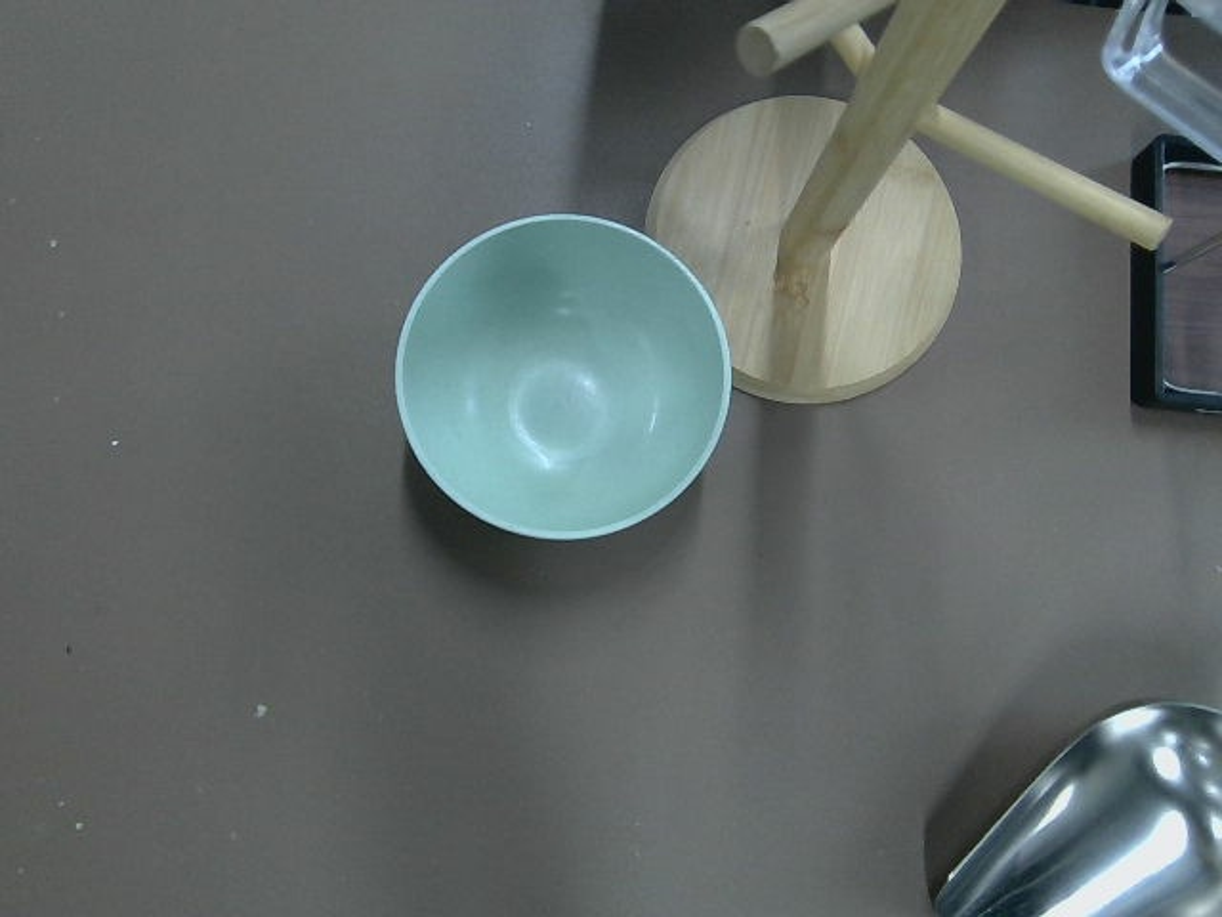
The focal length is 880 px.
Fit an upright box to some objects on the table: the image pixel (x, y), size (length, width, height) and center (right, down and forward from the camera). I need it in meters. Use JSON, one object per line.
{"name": "light green bowl", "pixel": [558, 377], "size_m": [0.130, 0.129, 0.053], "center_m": [-0.019, -0.030, 0.382]}

